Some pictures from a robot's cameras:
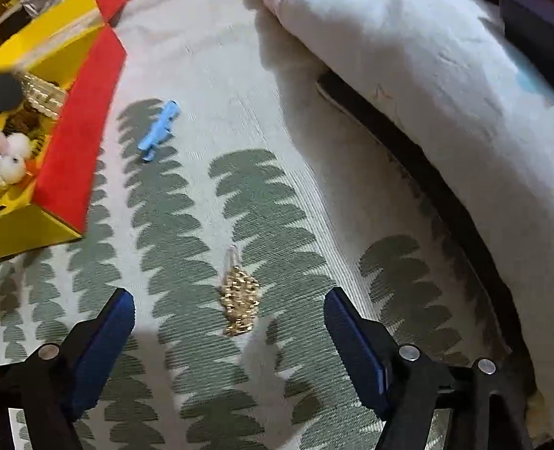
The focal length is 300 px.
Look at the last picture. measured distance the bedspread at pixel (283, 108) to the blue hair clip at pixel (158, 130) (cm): 10.0
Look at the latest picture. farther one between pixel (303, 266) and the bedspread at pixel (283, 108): bedspread at pixel (283, 108)
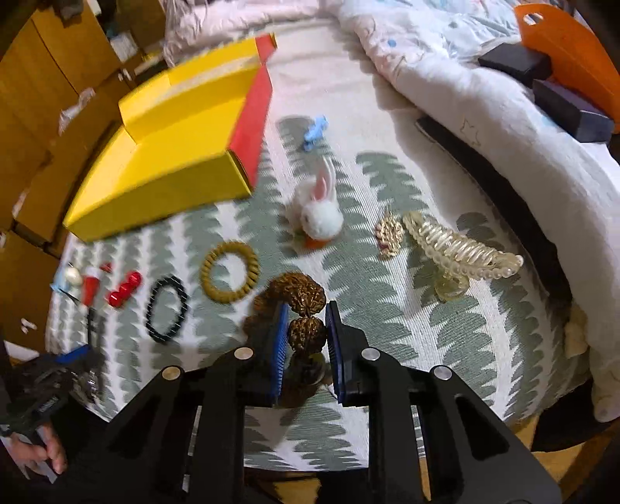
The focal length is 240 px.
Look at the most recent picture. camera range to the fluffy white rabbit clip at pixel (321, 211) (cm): 16.0
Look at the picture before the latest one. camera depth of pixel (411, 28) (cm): 12.4
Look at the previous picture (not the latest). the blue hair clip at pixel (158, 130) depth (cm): 21.0
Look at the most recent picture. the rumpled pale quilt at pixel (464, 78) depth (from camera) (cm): 16.5
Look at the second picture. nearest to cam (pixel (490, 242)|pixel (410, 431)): pixel (410, 431)
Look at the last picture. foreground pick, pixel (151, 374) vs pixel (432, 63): pixel (151, 374)
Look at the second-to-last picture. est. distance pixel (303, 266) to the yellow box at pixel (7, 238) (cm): 23.0
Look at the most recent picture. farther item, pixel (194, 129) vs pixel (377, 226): pixel (194, 129)
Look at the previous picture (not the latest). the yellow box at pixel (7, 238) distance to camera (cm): 16.9
